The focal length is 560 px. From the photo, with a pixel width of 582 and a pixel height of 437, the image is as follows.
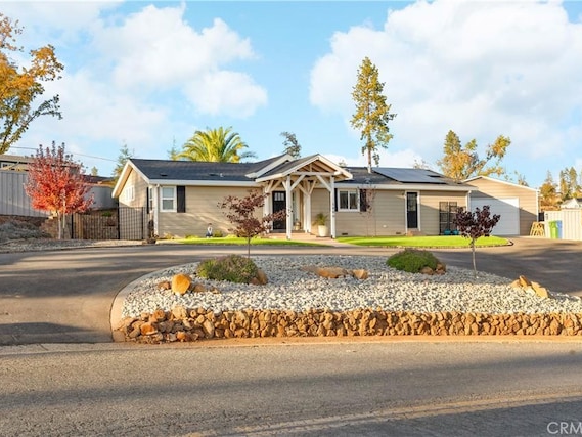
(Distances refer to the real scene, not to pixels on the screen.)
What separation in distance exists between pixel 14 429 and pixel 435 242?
2278 centimetres

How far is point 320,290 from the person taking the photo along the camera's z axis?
1194cm

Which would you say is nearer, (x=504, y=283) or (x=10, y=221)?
(x=504, y=283)

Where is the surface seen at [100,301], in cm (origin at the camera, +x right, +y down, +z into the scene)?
(-366, 159, 1083)

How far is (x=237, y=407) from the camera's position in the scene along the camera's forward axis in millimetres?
6023

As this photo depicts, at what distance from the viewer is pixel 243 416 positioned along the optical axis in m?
5.77

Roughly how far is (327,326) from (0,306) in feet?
19.6

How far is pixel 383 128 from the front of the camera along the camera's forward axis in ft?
125

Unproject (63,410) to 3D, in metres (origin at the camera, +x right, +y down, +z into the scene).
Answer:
(-2.29, 1.94, 5.69)

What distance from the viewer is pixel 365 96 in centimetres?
3794

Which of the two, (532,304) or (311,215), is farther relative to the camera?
(311,215)

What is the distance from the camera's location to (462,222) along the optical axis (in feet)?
46.0

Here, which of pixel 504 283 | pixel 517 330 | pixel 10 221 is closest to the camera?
pixel 517 330

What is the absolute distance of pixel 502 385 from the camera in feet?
24.9

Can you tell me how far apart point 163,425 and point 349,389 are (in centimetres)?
252

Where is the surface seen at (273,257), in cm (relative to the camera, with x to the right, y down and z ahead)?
(-47, 105, 1524)

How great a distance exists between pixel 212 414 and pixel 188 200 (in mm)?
21896

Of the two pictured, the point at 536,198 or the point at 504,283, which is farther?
the point at 536,198

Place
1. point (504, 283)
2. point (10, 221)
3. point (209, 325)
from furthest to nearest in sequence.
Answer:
point (10, 221) > point (504, 283) > point (209, 325)

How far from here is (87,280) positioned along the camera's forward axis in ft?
39.5

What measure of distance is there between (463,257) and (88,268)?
12.5 m

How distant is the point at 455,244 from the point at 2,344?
2000cm

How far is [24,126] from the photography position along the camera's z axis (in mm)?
44981
